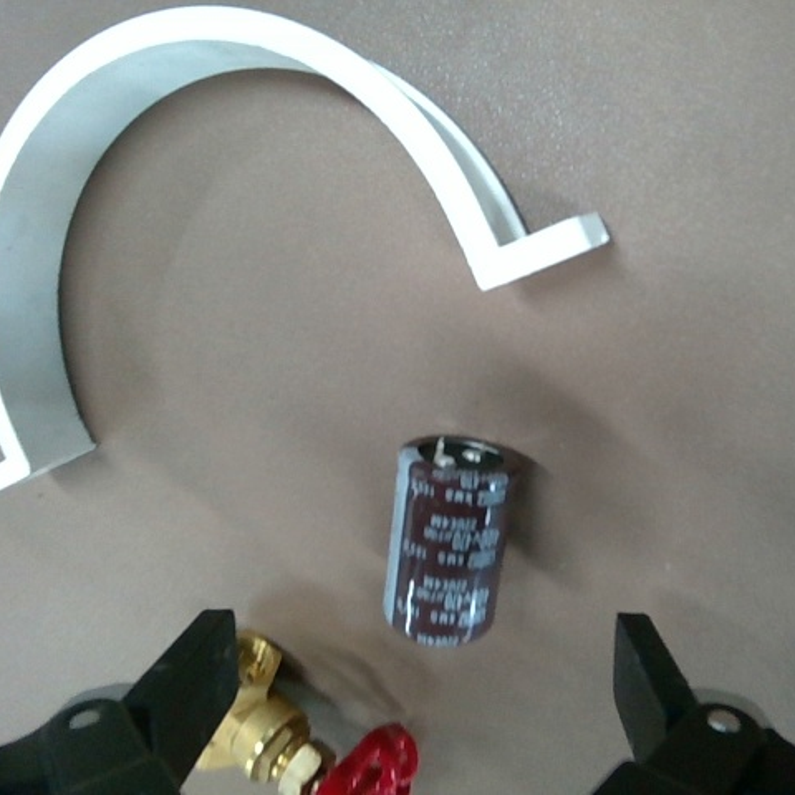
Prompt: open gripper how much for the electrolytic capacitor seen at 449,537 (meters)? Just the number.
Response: 0.028

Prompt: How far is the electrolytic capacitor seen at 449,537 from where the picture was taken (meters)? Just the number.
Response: 0.153

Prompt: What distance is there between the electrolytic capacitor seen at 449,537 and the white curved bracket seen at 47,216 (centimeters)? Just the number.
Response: 14.8

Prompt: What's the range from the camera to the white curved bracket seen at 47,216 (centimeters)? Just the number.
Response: 18.3

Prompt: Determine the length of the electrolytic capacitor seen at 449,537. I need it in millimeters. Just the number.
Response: 53

